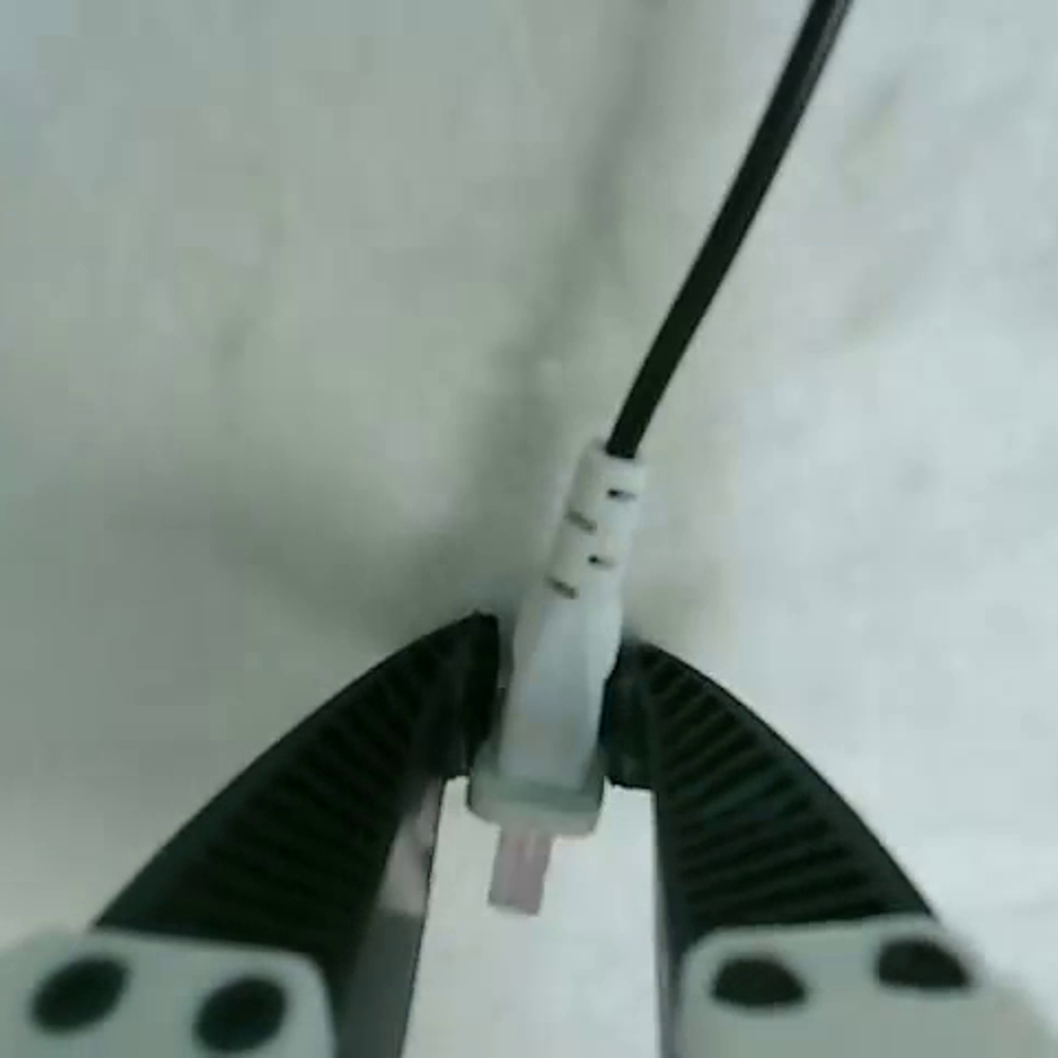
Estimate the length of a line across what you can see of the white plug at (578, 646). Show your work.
True size ≈ 5.9 cm
Endpoints: (504, 904), (632, 462)
Apparent size = sqrt((632 - 504)^2 + (904 - 462)^2) = 460 px
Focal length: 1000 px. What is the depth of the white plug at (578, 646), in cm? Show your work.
Distance = focal length * true size / apparent size = 1000 * 5.9 / 460 = 12.8 cm
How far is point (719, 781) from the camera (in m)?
0.102
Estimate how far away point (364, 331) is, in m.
0.124
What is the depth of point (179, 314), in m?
0.123
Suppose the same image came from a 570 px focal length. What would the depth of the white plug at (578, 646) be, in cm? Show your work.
Distance = focal length * true size / apparent size = 570 * 5.9 / 460 = 7.3 cm
